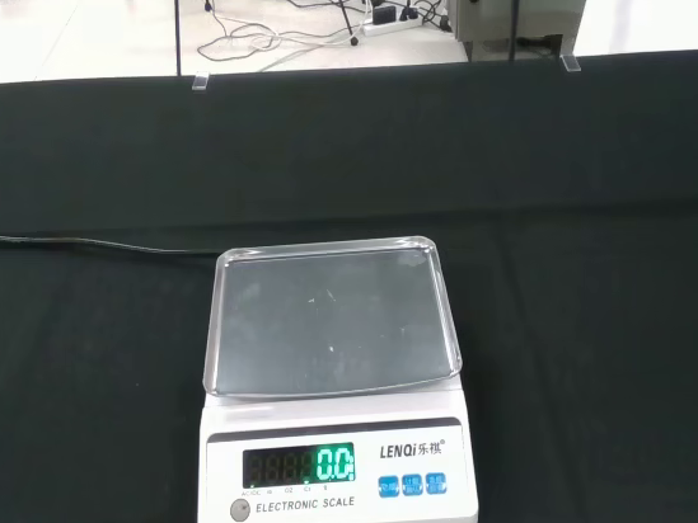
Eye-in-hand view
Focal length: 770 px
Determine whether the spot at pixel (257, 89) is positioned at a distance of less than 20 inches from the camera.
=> No
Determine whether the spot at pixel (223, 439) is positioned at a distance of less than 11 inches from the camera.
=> No
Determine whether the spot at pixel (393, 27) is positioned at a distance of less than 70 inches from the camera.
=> No
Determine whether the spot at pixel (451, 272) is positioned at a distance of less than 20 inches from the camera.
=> No
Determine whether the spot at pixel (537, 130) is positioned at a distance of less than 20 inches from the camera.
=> No
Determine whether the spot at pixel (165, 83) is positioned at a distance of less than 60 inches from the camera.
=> Yes
